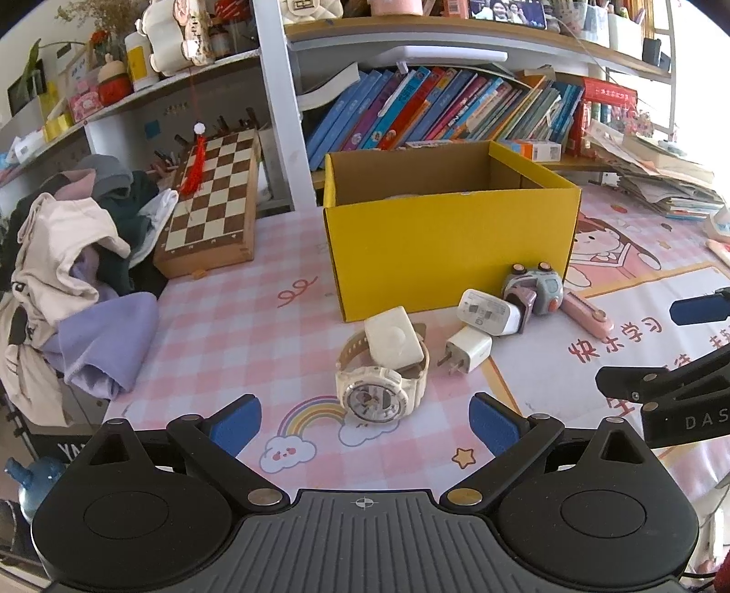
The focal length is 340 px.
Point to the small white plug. (468, 349)
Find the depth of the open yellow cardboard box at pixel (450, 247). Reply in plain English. About 28.5 cm.
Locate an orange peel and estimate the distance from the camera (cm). I don't see any orange peel in this image.
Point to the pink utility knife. (586, 315)
